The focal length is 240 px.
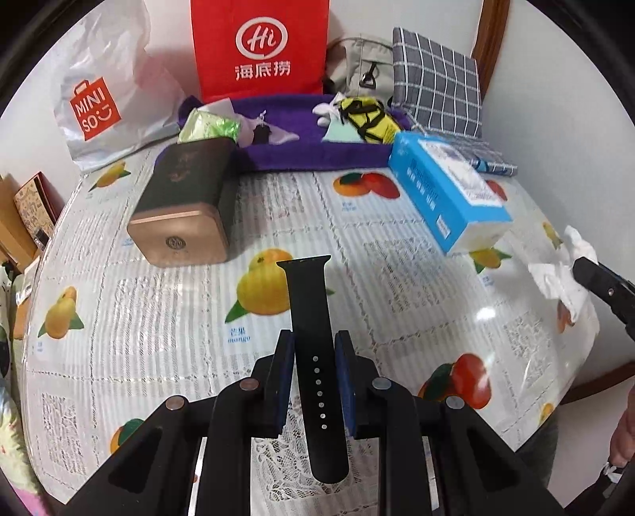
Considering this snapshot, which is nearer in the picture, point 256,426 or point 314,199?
point 256,426

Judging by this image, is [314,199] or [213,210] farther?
[314,199]

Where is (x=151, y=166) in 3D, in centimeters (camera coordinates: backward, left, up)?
(-28.0, 24.4, 16.5)

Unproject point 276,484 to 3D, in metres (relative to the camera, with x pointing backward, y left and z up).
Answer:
(-0.117, 0.025, -0.139)

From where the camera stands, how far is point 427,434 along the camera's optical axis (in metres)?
0.06

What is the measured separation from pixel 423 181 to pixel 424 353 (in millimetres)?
177

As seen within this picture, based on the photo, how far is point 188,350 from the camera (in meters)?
0.16

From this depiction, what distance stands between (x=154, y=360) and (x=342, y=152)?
0.951 ft

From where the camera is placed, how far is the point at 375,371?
8.7cm

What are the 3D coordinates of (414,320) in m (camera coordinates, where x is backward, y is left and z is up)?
(-0.189, -0.083, -0.037)

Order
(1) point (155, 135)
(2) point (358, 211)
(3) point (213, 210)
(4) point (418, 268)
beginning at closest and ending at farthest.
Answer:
(3) point (213, 210)
(4) point (418, 268)
(2) point (358, 211)
(1) point (155, 135)

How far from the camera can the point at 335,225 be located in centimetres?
23.7

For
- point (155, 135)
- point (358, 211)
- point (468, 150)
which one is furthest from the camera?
point (468, 150)

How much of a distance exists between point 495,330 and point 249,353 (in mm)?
227

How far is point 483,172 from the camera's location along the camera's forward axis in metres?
0.34

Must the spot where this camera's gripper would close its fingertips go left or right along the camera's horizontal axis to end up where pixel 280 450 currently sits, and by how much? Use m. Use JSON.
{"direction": "left", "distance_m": 0.022}

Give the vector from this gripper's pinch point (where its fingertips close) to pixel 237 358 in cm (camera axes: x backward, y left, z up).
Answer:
(-3.2, 5.5, -2.4)

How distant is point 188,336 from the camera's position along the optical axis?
0.17m

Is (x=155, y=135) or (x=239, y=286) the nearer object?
(x=239, y=286)

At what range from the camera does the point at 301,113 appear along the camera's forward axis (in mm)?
368

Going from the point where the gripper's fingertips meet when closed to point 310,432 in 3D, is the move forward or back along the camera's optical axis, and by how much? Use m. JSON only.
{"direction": "back", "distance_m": 0.025}

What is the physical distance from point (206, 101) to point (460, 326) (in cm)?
50.6

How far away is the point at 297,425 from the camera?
0.468 feet

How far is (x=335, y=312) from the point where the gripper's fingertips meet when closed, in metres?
0.06

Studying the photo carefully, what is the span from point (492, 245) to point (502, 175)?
10.79 inches

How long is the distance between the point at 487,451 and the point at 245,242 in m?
0.22

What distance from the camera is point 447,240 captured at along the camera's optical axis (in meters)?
0.22
